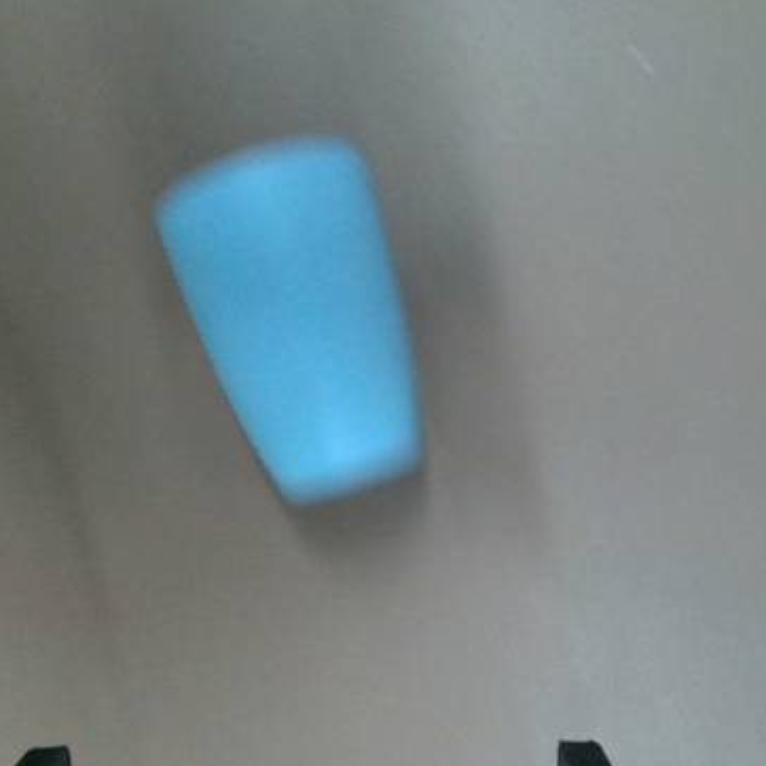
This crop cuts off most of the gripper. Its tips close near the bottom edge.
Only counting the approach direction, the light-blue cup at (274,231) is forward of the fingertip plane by 9.9 centimetres.
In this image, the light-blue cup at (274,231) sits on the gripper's left.
